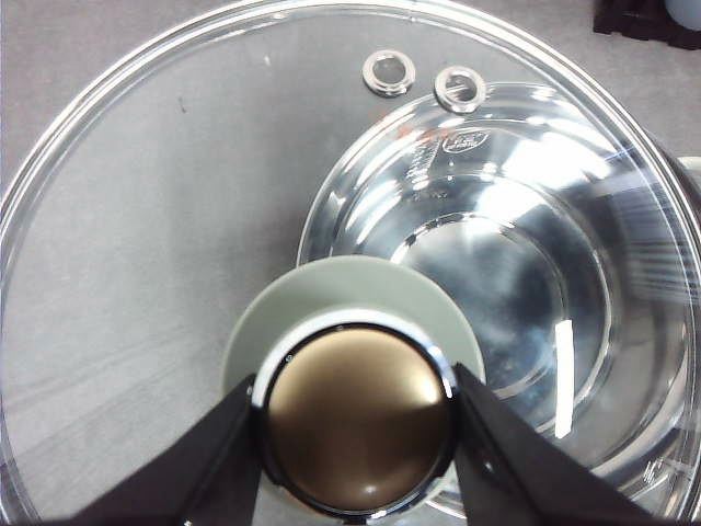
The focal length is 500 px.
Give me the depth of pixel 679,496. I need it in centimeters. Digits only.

16.0

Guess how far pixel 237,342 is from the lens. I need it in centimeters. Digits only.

12.4

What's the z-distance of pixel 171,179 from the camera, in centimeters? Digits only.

42.3

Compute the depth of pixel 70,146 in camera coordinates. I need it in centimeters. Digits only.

15.6

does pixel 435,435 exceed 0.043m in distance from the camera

Yes.

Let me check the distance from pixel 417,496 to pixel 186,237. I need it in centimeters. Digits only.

35.6

